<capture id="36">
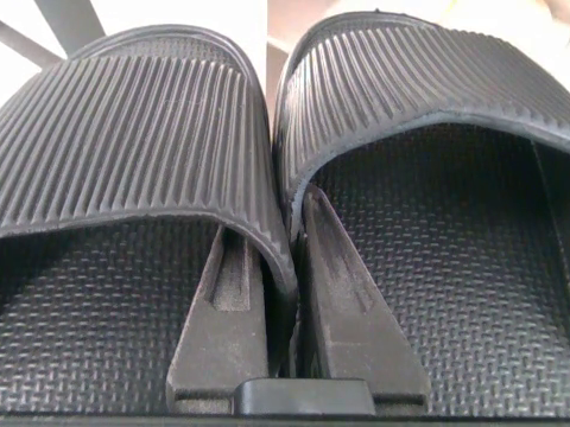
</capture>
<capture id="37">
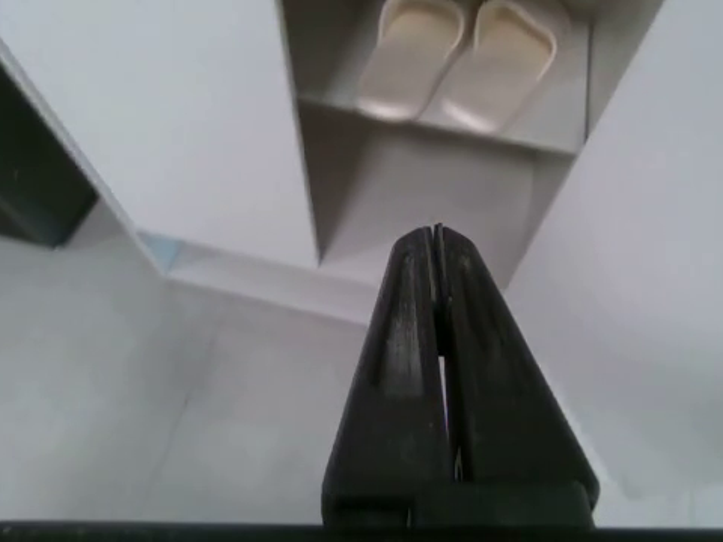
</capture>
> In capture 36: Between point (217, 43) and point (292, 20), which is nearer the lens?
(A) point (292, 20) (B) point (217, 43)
B
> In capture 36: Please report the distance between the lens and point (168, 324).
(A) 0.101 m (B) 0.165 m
A
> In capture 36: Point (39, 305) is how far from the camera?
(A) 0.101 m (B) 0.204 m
A
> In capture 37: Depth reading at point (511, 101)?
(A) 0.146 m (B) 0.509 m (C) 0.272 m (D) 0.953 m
B
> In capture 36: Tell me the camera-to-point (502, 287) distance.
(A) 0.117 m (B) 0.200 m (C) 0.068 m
A
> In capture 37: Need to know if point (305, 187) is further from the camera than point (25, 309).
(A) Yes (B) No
B
